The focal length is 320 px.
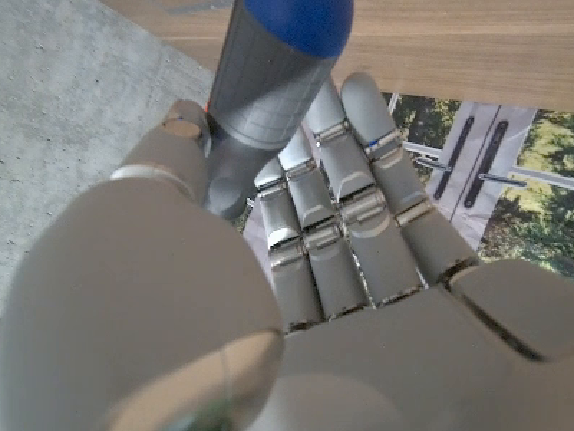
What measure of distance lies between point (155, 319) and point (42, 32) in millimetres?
892

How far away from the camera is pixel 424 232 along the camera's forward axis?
9.8 cm

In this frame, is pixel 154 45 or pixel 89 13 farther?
pixel 154 45

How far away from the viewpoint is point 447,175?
47.8 centimetres

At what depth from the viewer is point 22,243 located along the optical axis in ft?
2.56

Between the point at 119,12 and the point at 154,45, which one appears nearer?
the point at 119,12

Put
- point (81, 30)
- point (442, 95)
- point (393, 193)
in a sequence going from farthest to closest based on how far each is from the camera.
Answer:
point (81, 30) > point (442, 95) > point (393, 193)

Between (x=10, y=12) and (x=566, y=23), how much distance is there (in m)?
0.90

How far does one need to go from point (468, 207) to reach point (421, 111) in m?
0.17

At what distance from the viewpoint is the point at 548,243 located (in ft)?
1.25

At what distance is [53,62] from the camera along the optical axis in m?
0.73

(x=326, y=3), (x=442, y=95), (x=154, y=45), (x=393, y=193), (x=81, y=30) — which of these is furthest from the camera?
(x=154, y=45)

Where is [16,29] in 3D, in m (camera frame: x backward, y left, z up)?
(-0.678, 0.532, 0.336)

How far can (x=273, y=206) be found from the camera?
134 millimetres

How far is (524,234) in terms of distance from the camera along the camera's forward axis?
0.40 metres

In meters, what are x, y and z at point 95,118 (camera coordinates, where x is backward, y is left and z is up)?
(-0.805, 0.458, 0.212)

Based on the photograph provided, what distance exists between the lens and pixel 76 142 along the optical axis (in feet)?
2.61

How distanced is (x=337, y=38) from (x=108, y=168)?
907 mm

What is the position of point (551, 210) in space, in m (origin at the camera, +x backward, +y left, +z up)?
(-0.386, -0.334, 0.006)

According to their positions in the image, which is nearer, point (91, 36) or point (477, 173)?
point (477, 173)

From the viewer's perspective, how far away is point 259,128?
0.10 metres

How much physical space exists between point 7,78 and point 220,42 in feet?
1.42

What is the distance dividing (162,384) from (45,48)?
2.941ft
